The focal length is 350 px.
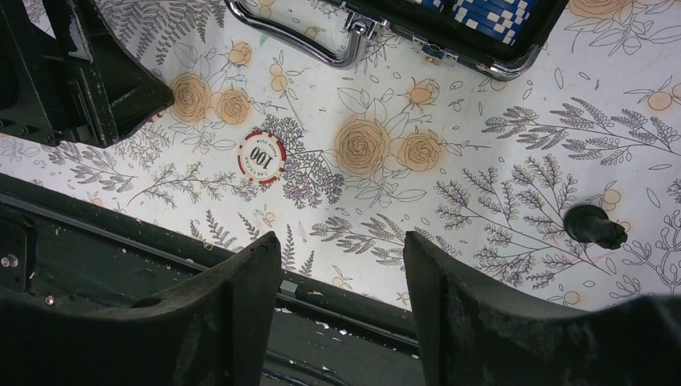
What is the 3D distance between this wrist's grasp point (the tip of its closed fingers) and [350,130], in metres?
0.12

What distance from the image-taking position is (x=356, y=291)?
266 mm

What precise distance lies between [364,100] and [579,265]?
179 mm

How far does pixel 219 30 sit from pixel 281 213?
148mm

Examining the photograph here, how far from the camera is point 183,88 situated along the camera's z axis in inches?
10.99

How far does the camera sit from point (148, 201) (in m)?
0.30

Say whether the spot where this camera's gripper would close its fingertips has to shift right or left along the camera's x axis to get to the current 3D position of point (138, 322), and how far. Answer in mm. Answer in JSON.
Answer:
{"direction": "left", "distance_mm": 29}

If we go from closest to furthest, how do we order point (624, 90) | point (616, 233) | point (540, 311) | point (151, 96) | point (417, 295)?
point (540, 311), point (417, 295), point (616, 233), point (624, 90), point (151, 96)

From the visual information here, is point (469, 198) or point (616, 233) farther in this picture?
point (469, 198)

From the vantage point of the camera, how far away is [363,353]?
0.27 m

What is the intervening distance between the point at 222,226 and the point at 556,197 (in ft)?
0.81

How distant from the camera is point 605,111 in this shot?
20.8 cm

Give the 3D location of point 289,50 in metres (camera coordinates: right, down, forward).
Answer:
(-0.040, -0.107, 0.252)

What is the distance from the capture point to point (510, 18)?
17.7 centimetres

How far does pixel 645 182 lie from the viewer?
0.21 meters

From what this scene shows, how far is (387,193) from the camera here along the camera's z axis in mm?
249

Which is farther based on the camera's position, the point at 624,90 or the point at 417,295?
the point at 624,90

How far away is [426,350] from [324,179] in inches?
6.52

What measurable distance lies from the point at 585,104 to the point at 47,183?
1.479ft

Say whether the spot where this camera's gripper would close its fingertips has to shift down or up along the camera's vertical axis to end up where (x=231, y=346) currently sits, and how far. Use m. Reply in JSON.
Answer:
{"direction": "down", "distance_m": 0.019}

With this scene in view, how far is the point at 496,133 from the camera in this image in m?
0.23

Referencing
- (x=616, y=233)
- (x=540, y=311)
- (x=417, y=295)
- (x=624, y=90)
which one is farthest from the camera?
(x=624, y=90)

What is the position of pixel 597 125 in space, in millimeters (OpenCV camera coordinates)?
(155, -44, 210)

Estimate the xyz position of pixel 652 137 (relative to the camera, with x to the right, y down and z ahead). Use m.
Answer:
(0.183, -0.035, 0.204)

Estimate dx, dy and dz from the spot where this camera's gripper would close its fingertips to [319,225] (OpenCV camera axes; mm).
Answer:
(-18, 3, 116)

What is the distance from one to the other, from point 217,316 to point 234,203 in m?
0.21
